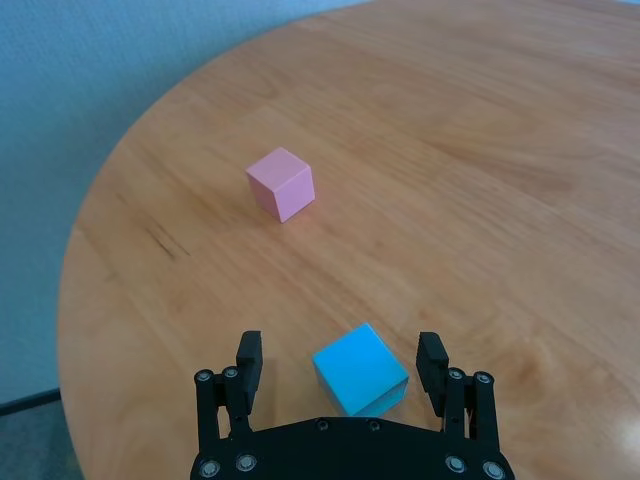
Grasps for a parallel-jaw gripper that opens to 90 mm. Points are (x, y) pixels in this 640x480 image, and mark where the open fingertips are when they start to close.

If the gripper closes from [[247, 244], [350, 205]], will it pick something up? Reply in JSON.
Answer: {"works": false, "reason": "slips"}

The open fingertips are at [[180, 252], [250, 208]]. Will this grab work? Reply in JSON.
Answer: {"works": false, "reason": "misses"}

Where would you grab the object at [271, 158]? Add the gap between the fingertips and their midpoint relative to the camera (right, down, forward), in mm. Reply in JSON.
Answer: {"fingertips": [[232, 224], [318, 160]], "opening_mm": 79, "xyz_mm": [-25, -36, 268]}

